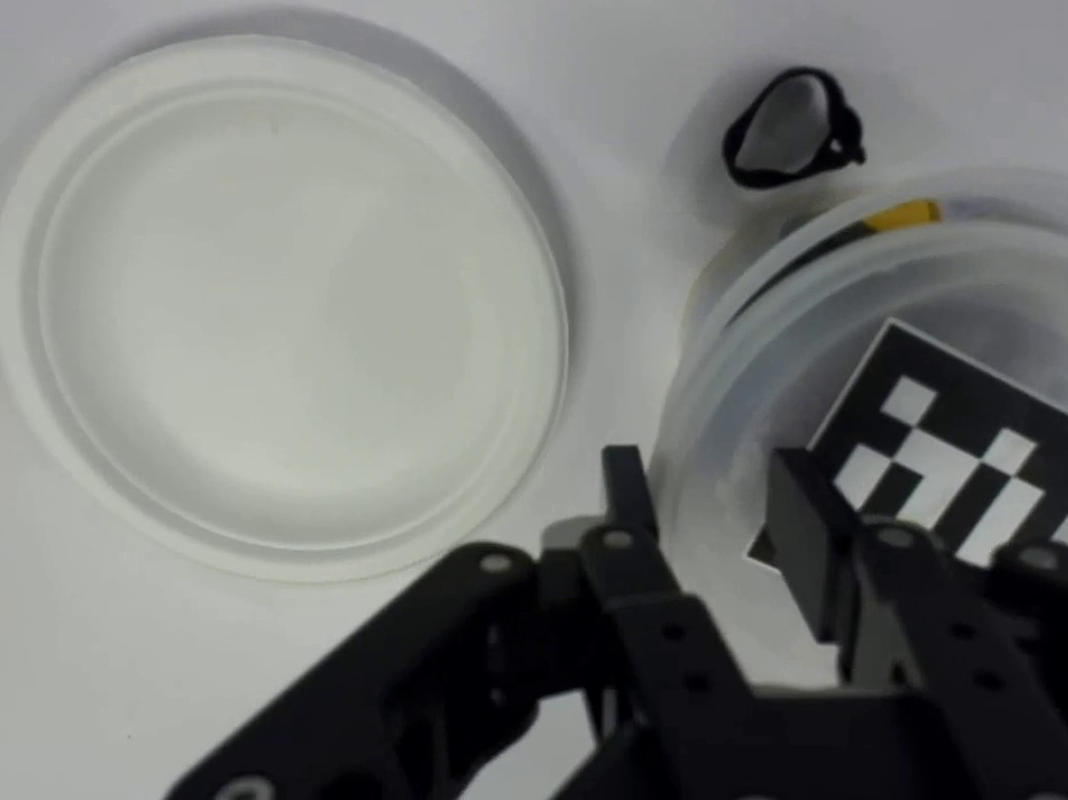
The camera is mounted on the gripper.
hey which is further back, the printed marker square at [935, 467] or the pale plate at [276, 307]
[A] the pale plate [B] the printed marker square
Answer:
A
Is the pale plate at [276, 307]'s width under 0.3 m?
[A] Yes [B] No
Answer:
A
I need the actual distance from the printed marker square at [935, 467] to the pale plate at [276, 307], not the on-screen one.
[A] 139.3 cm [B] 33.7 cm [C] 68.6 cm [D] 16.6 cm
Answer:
D
